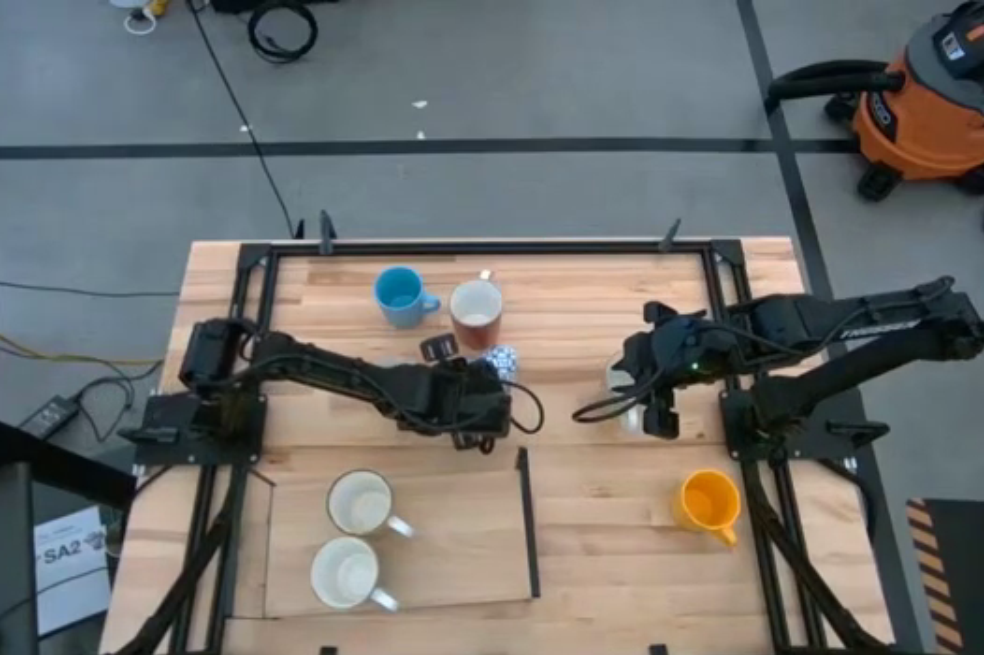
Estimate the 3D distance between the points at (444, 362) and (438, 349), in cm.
2.3
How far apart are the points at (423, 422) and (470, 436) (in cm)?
18.6
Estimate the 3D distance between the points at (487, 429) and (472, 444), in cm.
13.9
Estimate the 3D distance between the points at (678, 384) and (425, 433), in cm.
34.1
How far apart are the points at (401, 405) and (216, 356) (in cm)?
22.0
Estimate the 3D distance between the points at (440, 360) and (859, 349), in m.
0.588
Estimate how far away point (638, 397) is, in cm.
78.3
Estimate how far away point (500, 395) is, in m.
0.797
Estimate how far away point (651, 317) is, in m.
0.797
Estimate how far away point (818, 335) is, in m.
0.644
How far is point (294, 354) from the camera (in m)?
0.685
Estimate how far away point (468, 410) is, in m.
0.785
